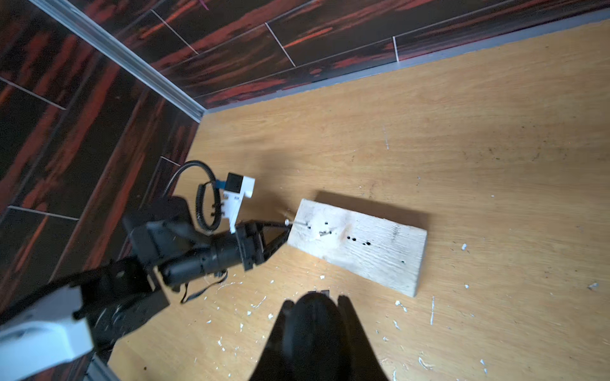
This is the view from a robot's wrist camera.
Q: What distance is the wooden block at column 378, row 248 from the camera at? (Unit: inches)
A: I'd say 11.5 inches.
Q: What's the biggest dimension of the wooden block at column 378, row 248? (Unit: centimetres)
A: Maybe 19.5 centimetres.
